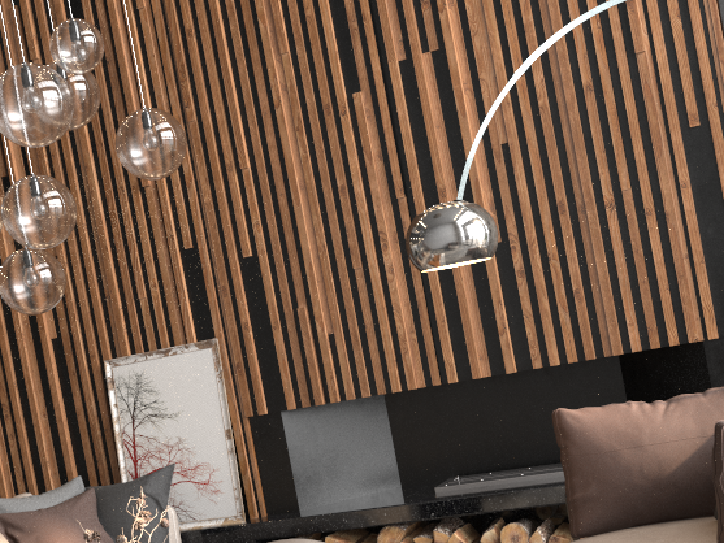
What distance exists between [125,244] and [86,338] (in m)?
0.59

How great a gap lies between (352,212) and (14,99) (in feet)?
9.36

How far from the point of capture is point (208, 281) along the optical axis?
20.0 feet

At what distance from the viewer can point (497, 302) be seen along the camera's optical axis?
18.2 feet

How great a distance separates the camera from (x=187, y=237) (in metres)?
6.14

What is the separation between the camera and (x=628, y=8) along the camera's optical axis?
535cm

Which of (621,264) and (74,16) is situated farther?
(74,16)

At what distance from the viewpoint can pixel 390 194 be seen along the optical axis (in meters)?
5.78

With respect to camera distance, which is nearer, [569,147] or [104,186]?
[569,147]

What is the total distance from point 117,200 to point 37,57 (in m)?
0.94

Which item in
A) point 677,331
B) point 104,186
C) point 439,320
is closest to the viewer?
point 677,331

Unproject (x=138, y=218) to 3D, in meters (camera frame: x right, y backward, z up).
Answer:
(-1.23, -6.24, 0.29)

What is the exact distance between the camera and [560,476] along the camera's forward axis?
18.3 ft

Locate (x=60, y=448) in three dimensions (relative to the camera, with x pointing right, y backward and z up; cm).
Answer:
(-175, -645, -103)

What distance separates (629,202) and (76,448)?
3.33 metres

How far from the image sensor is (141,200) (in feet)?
20.5

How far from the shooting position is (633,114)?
17.6 feet

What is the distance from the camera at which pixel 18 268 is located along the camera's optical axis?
3.90 meters

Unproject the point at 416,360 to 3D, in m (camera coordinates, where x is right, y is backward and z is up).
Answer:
(0.27, -5.73, -0.45)

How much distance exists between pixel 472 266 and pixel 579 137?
783 mm

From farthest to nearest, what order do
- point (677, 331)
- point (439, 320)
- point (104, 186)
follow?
point (104, 186), point (439, 320), point (677, 331)

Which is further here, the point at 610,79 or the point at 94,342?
the point at 94,342

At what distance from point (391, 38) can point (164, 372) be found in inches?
83.8
